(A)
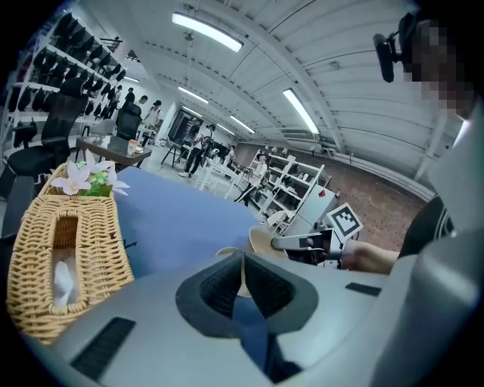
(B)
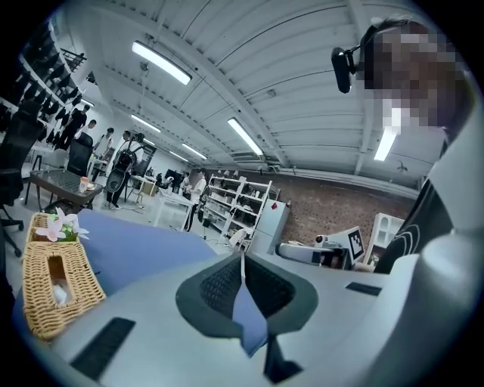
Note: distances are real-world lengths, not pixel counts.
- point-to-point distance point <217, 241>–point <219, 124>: 3.22 metres
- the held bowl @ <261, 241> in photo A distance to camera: 0.23 metres
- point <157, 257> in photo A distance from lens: 0.18 metres
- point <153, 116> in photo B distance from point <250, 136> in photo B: 3.98 metres
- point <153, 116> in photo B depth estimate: 3.17 metres
